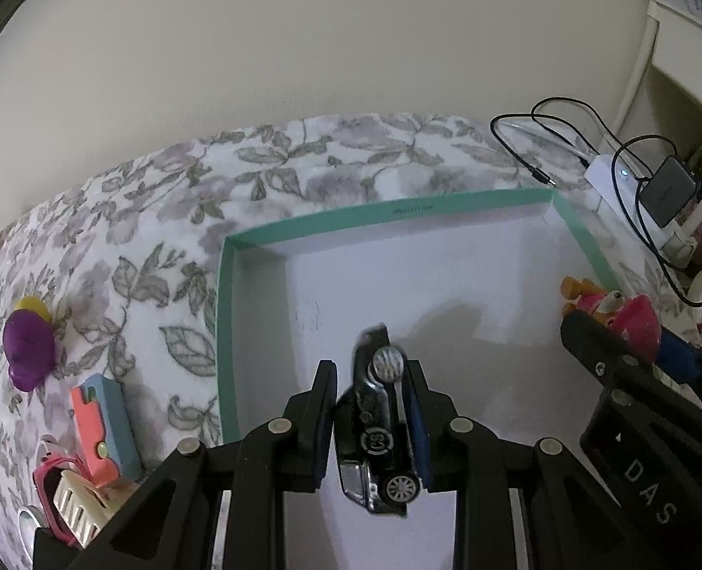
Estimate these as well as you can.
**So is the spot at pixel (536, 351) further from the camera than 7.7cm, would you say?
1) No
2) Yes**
2

